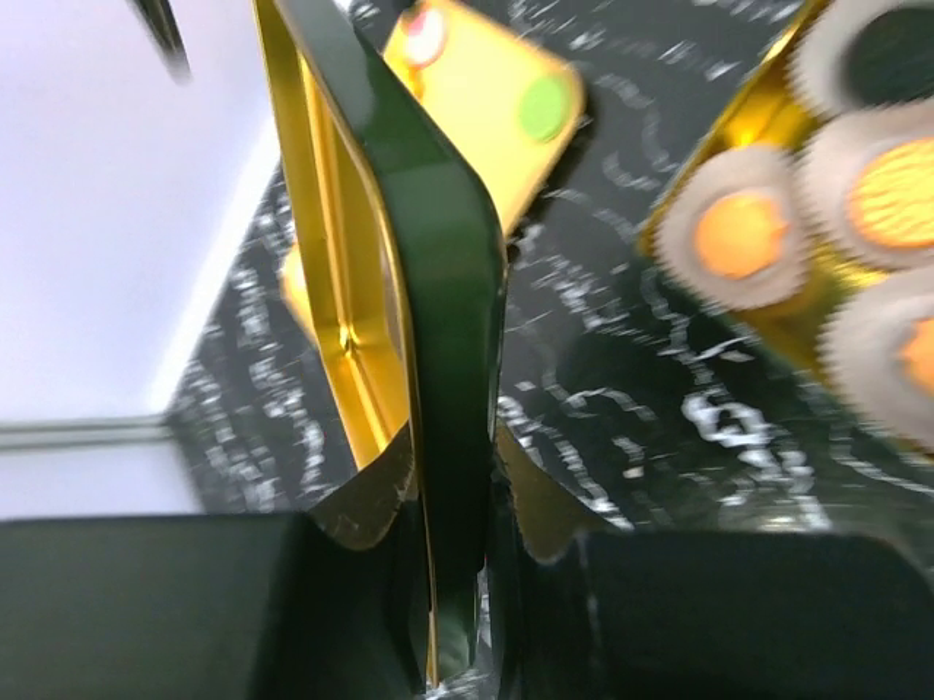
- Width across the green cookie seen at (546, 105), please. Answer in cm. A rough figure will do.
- 4 cm.
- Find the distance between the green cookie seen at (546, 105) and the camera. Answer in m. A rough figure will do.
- 0.39 m.
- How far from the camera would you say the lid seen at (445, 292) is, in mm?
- 71 mm.
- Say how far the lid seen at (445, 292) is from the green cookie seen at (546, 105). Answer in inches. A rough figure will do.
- 14 in.
